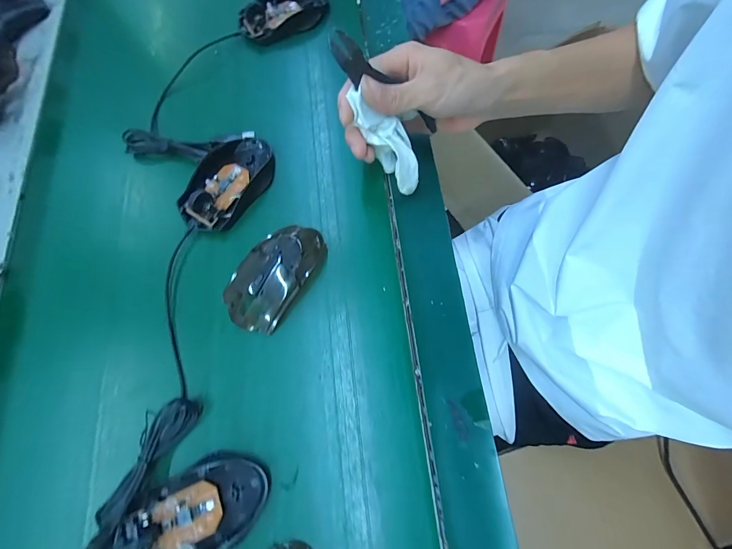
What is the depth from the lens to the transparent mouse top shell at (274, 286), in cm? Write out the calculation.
Edge pixels: (312, 228), (237, 326)
Real span across the view ≈ 11.3 cm
Span in pixels = sqrt((312 - 237)^2 + (326 - 228)^2) = 123 px
Focal length ≈ 320 px
Depth = focal length * real span / span in pixels = 320 * 11.3 / 123 = 29.4 cm
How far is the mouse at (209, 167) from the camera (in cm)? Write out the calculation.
Edge pixels: (265, 140), (187, 223)
Real span across the view ≈ 11.6 cm
Span in pixels = sqrt((265 - 187)^2 + (223 - 140)^2) = 114 px
Depth = focal length * real span / span in pixels = 320 * 11.6 / 114 = 32.6 cm
